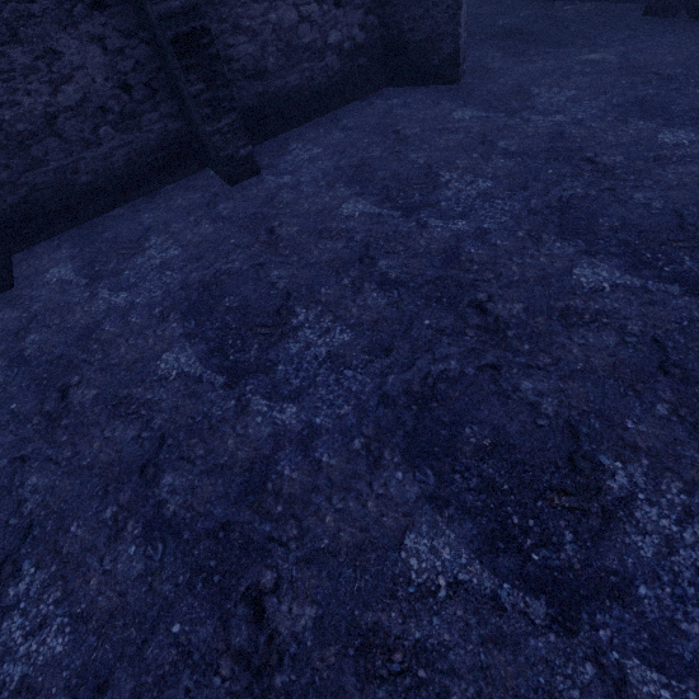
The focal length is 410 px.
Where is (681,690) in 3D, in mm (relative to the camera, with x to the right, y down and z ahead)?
(1832, 1873, 2339)

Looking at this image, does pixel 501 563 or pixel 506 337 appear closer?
pixel 501 563

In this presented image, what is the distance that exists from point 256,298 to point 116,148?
14.2 feet

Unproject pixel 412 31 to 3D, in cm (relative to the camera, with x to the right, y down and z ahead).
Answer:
(126, -640, 783)

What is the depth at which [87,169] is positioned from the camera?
22.1 ft

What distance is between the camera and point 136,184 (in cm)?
730

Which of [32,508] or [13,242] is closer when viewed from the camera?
[32,508]

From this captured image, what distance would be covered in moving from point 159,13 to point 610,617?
791 centimetres

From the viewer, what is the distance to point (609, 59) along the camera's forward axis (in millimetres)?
7755

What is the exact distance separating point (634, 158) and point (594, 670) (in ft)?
19.8

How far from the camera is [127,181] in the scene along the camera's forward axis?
7.18 meters

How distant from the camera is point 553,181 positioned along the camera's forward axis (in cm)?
552

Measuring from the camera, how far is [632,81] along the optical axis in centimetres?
698

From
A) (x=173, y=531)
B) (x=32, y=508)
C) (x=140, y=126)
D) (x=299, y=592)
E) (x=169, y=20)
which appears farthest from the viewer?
(x=140, y=126)

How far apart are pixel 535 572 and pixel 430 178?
530 cm

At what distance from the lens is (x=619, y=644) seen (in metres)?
2.50

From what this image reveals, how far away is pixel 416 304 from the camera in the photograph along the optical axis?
4516 millimetres

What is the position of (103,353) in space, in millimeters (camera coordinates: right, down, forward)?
(-2963, 41, 4916)

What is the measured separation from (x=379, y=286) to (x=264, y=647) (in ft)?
11.5

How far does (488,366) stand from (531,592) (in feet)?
5.95

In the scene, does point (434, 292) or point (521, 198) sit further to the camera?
point (521, 198)

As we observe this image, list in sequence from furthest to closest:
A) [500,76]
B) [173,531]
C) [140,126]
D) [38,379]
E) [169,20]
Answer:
1. [500,76]
2. [140,126]
3. [169,20]
4. [38,379]
5. [173,531]

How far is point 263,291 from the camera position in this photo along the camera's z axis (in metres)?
5.12
